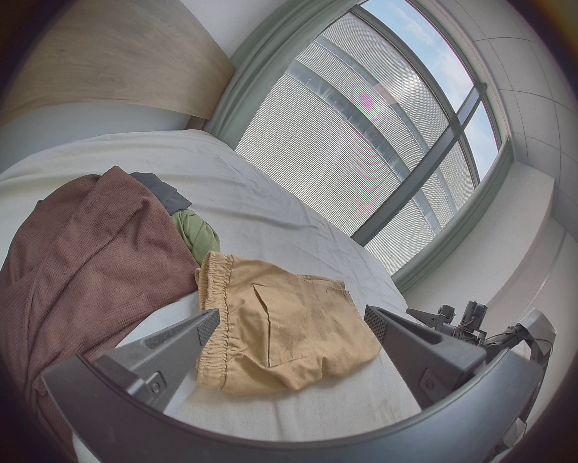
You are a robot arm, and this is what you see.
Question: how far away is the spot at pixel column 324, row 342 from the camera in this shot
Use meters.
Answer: About 0.259 meters.

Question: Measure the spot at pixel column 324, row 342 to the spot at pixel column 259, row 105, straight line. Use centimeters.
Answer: Estimated: 120.5 centimeters.

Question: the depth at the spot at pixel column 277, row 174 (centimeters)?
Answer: The depth is 114.3 centimeters.

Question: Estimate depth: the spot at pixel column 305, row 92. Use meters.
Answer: The depth is 0.868 meters.

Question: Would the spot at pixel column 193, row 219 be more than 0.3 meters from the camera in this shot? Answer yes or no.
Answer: No

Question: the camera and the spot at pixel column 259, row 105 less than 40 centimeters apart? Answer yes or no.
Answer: No

